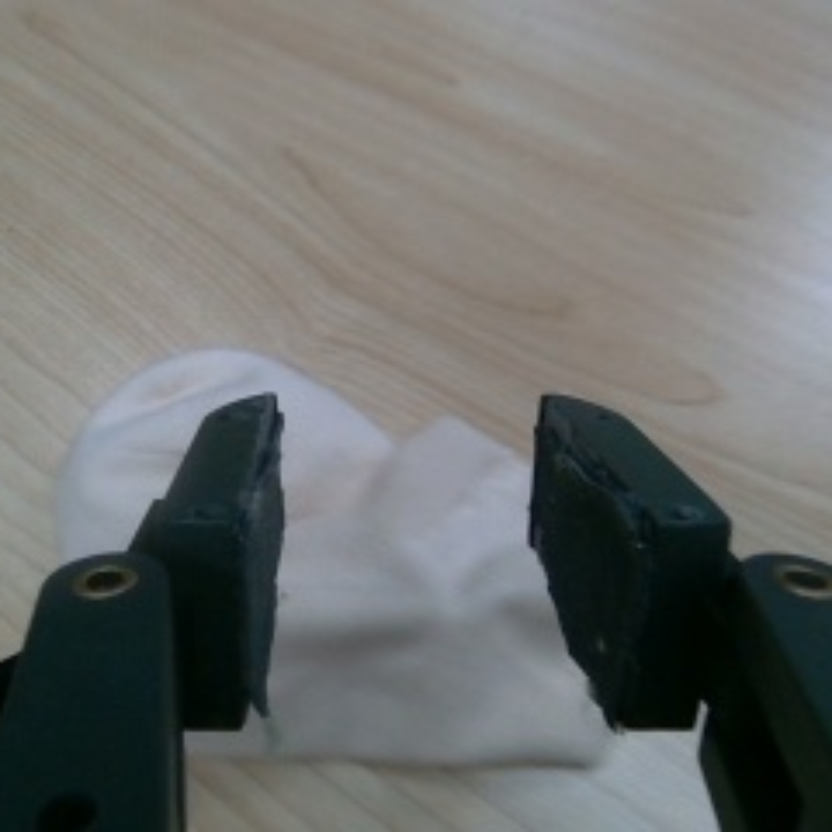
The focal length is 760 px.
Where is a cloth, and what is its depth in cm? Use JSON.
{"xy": [424, 674], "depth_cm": 15.0}
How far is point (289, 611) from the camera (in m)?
0.15
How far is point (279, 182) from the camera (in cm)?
22.3
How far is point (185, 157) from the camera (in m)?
0.23
